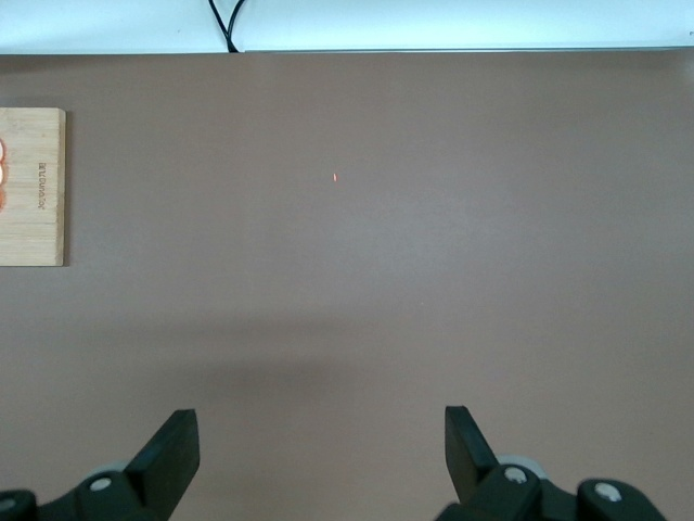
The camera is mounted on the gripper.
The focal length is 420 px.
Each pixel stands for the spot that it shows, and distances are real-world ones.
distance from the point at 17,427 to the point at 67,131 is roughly 45 centimeters
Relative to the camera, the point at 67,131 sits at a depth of 64 centimeters.
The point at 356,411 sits 62 centimeters from the camera.
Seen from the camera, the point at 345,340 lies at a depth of 63 centimeters.
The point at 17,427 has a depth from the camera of 63 centimeters.
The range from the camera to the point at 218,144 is 64 centimeters.
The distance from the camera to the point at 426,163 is 63 centimeters.
